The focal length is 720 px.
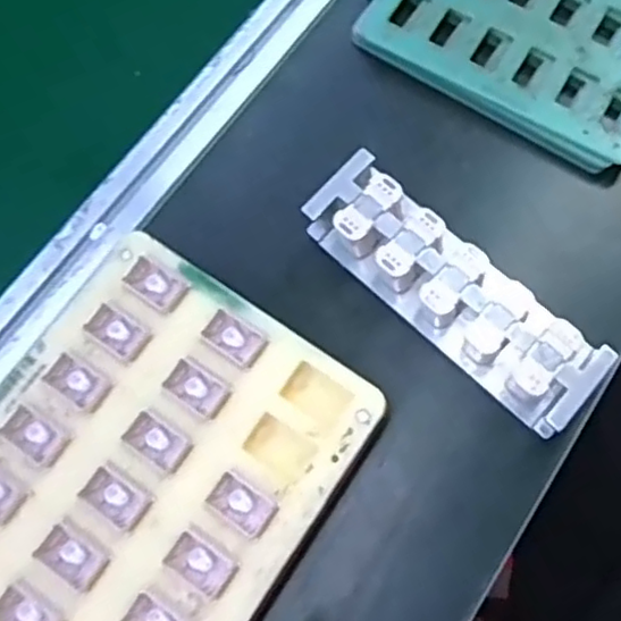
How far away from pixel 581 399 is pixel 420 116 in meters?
0.216

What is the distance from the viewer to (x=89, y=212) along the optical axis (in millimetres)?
488

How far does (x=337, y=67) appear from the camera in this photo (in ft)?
1.599

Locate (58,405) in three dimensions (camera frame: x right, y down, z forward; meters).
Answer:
(-0.128, 0.047, 0.409)

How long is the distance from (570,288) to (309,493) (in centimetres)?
19.2

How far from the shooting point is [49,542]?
39.3 centimetres

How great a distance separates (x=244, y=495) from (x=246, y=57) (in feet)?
0.960

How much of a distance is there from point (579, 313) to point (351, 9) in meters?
0.268

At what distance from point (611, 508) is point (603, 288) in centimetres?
17.6

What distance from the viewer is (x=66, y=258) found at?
0.484 m

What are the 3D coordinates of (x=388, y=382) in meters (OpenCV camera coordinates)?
(0.049, 0.042, 0.438)

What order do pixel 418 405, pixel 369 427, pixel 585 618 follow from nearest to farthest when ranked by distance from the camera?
pixel 369 427 < pixel 418 405 < pixel 585 618

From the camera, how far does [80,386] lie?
410mm

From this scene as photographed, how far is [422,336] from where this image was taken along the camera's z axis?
0.429 m

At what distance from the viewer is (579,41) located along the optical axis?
1.456 ft

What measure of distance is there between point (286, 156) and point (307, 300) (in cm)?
10.1

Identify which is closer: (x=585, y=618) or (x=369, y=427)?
(x=369, y=427)

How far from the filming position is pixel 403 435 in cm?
43.7

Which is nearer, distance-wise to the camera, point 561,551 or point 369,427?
point 369,427

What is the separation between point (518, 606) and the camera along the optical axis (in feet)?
1.603

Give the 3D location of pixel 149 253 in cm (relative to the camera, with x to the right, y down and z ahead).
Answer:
(-8.8, -3.4, 42.0)

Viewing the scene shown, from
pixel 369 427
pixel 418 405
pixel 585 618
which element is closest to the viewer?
pixel 369 427

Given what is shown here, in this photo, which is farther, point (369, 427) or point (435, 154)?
point (435, 154)
